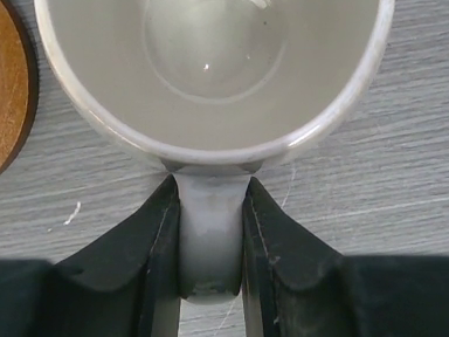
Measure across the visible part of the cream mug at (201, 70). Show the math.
Actual size ≈ 6.9 cm
Endpoints: (54, 70), (374, 70)
Size in the image = 374 − 54 = 320 px
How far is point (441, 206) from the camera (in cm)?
20.2
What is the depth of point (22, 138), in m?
0.192
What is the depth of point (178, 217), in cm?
11.4
